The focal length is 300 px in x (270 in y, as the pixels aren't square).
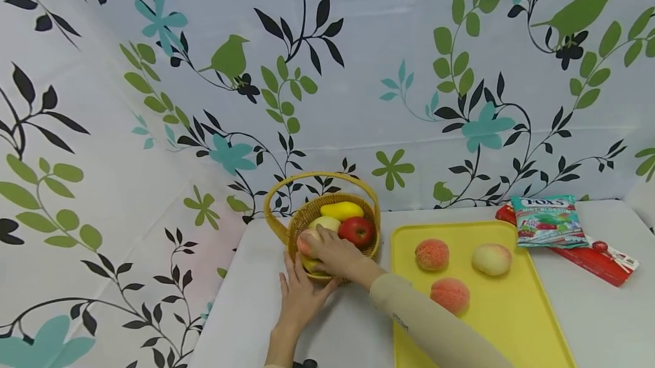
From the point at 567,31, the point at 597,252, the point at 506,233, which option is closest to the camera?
the point at 567,31

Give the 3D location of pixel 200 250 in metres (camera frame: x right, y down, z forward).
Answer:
(-0.293, 0.172, 0.725)

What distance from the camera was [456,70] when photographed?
0.529 metres

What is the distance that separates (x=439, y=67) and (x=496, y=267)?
45.1 centimetres

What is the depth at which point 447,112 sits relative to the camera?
593 millimetres

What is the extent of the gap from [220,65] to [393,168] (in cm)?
42.6

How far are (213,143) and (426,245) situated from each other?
0.538 meters

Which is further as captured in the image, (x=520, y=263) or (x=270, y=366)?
(x=520, y=263)

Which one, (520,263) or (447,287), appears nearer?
(447,287)

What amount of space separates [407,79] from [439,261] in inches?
16.31

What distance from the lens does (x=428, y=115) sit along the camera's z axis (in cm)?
60.0

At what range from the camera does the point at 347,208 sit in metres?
0.792

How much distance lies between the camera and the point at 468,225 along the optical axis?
0.730 m

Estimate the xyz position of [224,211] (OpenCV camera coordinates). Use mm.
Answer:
(-271, 84, 831)

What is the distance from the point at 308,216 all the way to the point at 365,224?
0.592 ft

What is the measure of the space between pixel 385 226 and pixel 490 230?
0.260 metres

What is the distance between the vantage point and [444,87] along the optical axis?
55.6cm

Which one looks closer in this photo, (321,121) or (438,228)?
(321,121)

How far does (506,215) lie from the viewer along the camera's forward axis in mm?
691

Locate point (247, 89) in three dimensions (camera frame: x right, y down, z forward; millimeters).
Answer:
(-154, -205, 621)

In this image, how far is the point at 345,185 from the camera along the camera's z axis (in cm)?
79.8

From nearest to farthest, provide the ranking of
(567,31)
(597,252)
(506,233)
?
(567,31) < (597,252) < (506,233)

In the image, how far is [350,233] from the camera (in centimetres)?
70.8
